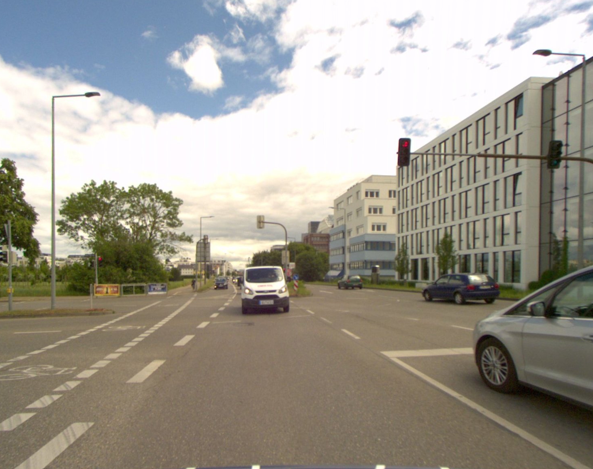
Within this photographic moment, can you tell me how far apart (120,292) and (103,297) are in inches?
104

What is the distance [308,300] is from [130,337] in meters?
13.0

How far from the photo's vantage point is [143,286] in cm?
3576

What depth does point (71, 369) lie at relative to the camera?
20.9ft

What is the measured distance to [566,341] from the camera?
376cm

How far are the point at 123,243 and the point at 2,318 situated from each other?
2223cm

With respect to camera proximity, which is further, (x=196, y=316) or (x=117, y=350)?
(x=196, y=316)

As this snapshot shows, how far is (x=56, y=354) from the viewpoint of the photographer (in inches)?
310

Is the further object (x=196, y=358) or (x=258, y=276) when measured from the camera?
(x=258, y=276)

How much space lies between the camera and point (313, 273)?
68813 millimetres

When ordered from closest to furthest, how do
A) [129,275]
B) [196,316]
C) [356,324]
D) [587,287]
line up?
[587,287] < [356,324] < [196,316] < [129,275]

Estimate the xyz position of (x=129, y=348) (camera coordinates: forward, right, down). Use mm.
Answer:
(8291, -4088, 2758)

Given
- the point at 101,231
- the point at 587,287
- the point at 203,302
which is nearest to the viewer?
the point at 587,287

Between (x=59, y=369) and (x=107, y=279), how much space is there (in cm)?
3021

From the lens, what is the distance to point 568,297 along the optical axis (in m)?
3.88

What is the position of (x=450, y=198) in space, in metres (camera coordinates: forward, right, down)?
(46.70, 17.69, -4.00)

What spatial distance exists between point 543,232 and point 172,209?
131 feet

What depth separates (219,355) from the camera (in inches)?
296

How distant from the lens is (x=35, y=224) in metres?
28.3

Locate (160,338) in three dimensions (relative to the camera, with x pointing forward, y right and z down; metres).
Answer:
(9.74, -3.87, 2.91)

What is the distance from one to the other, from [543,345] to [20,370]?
8.33 meters

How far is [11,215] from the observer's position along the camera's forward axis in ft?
86.0

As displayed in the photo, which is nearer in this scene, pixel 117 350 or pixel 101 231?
pixel 117 350
